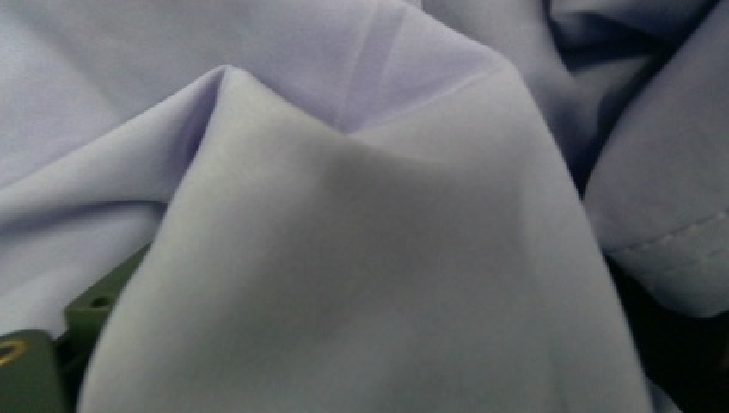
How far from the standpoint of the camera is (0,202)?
88 mm

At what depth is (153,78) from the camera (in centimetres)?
9.8

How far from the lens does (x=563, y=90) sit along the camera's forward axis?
0.098 metres

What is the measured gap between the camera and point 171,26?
0.096 meters

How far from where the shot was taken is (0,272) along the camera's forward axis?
0.092 metres

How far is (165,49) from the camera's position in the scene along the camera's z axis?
9.7cm

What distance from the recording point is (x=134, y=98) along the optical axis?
0.098 metres

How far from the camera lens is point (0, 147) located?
9.3cm

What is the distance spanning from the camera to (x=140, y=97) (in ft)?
0.321
